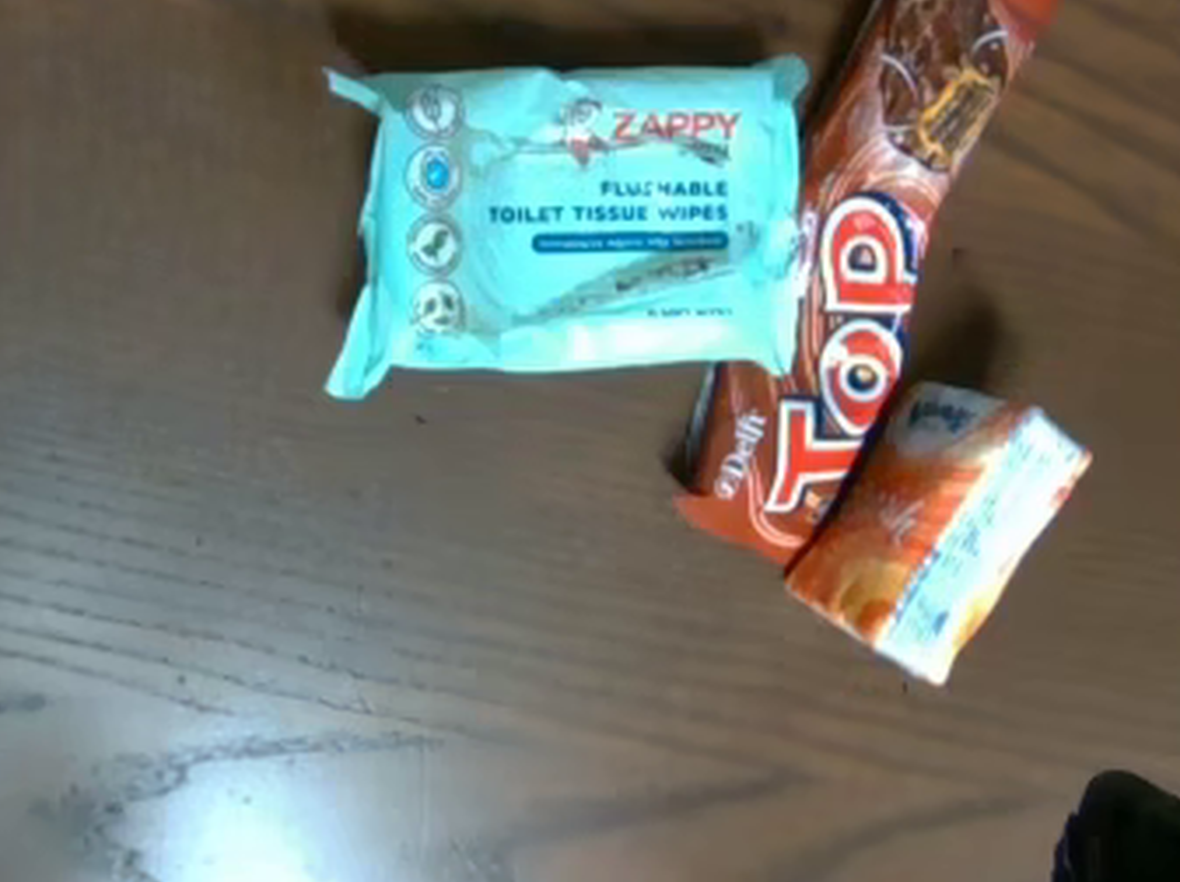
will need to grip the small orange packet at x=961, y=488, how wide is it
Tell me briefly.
Around 0.045 m across.
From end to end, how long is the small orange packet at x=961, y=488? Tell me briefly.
0.071 m end to end.
